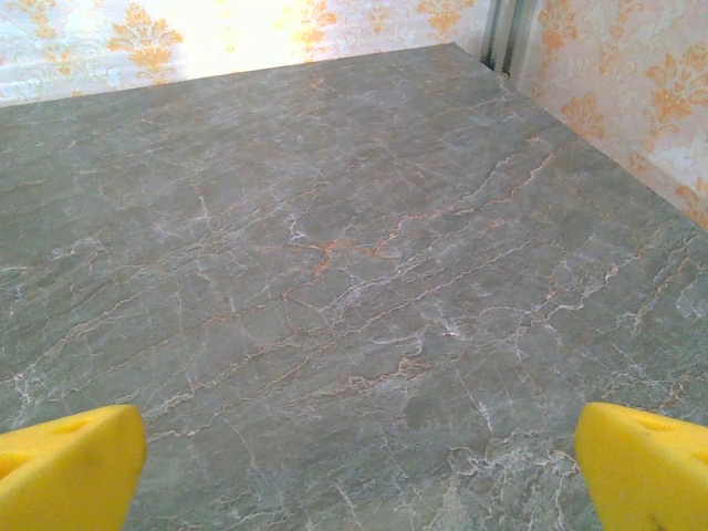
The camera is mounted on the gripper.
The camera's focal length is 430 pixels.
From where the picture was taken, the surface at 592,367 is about 0.187m away.
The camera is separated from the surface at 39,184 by 0.289m.
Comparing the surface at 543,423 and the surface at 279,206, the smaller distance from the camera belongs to the surface at 543,423.
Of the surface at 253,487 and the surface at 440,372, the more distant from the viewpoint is the surface at 440,372.
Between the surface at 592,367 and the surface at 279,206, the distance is 0.189m.
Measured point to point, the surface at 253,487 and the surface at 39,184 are 0.260m apart.
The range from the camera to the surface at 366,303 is 0.214m.
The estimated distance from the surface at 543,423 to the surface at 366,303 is 0.093m.
